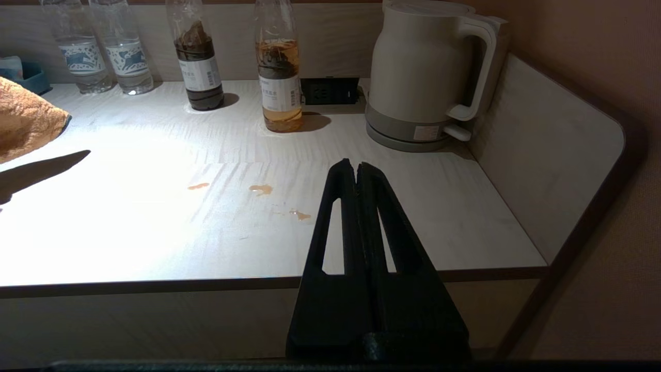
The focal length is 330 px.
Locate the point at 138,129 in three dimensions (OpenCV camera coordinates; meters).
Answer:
(-0.318, -0.094, 0.546)

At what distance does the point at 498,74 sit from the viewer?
0.395 m

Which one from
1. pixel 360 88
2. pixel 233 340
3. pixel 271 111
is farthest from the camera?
pixel 360 88

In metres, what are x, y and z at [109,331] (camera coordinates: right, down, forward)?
(-0.239, 0.154, 0.356)

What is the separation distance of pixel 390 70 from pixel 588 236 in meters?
0.292

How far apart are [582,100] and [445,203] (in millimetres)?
170

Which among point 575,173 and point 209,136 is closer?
point 575,173

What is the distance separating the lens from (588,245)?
0.306 metres

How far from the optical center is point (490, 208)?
0.397 m

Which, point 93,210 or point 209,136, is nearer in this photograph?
point 93,210

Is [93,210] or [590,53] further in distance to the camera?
[93,210]

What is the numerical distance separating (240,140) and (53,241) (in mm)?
259

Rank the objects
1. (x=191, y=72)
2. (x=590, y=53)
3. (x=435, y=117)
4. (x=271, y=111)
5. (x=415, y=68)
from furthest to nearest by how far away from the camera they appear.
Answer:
(x=191, y=72) > (x=271, y=111) > (x=435, y=117) > (x=415, y=68) > (x=590, y=53)

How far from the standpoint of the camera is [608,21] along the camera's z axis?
0.914ft

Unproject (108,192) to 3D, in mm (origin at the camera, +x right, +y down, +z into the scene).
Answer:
(-283, 7, 420)

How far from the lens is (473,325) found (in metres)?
0.386

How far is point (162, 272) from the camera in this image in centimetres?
32.5

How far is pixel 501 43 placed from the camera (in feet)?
1.207

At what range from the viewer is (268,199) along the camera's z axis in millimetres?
409

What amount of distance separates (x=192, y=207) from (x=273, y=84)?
21.2 cm

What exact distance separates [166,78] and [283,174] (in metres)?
0.434

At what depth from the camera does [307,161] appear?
0.474 m

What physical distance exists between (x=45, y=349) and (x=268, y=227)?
0.925 feet
